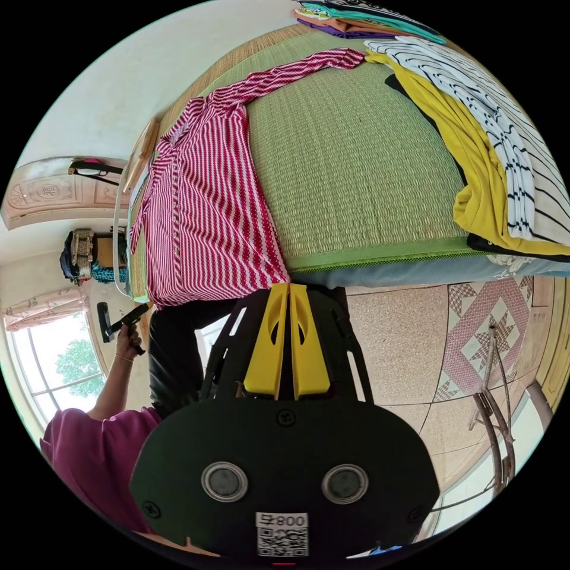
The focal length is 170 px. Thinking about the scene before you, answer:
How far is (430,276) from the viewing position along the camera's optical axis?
0.170 m

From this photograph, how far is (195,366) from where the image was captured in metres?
0.437

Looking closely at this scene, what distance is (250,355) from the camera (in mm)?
70

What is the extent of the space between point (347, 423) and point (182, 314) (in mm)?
557

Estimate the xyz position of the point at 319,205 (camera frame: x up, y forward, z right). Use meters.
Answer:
(0.107, 0.195, 0.040)

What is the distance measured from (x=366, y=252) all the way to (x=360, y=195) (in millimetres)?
69

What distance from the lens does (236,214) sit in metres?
0.261

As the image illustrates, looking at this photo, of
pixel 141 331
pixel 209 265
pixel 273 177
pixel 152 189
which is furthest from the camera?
pixel 141 331

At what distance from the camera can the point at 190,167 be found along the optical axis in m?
0.330

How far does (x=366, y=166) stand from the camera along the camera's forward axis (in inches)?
6.18

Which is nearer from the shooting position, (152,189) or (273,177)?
(273,177)

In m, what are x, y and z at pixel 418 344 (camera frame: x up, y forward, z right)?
(-0.250, 0.605, 0.605)

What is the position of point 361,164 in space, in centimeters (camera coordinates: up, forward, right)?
(15.3, 15.9, 9.0)

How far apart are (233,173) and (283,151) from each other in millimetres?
107

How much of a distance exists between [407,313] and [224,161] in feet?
2.730

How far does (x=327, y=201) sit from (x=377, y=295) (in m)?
0.623

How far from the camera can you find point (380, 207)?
0.519 feet

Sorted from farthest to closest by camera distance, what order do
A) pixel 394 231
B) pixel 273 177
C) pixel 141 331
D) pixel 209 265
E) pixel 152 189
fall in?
pixel 141 331
pixel 152 189
pixel 209 265
pixel 273 177
pixel 394 231

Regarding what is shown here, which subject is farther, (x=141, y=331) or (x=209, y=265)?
(x=141, y=331)

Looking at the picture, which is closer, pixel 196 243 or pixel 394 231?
pixel 394 231

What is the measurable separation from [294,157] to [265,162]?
55 mm

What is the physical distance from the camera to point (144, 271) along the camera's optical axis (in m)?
0.563

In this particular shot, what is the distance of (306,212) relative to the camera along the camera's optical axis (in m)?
0.205
